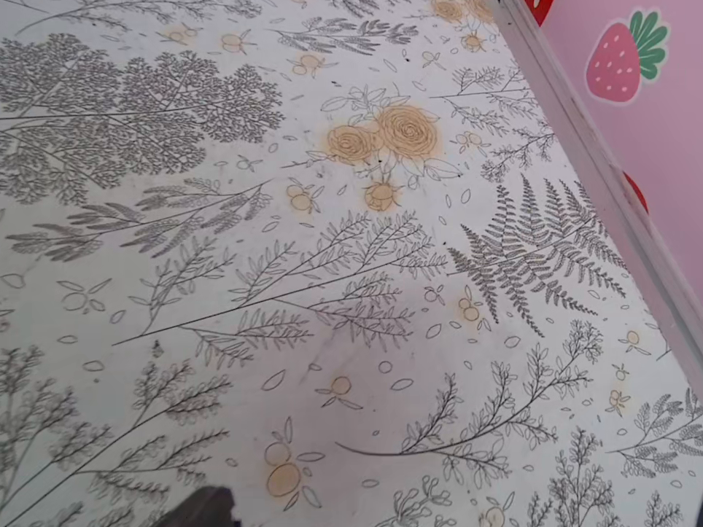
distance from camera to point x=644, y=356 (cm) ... 26.6
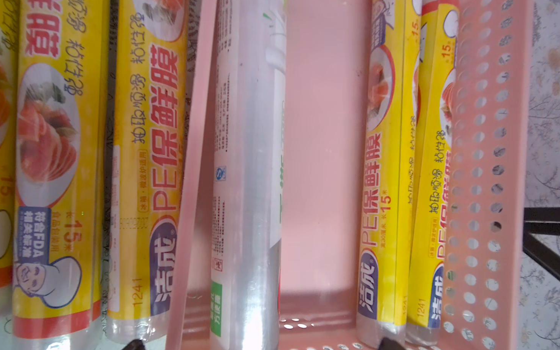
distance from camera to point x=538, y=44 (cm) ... 38.2
